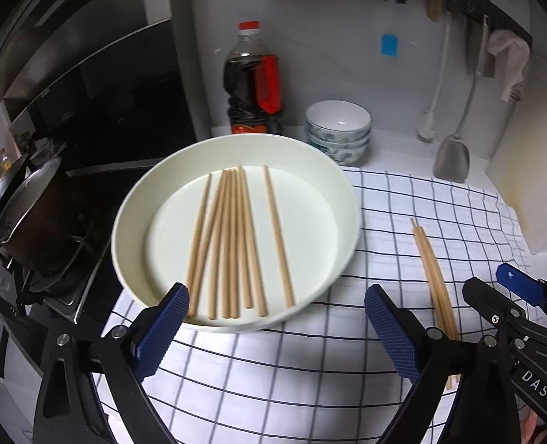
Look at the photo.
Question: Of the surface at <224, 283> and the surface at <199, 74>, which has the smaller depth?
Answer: surface at <224, 283>

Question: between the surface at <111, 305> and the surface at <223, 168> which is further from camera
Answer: surface at <223, 168>

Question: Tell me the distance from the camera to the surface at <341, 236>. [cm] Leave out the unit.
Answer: 25.6

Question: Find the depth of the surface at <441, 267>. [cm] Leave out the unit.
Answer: 25.5

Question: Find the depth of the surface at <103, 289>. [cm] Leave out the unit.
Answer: 25.7

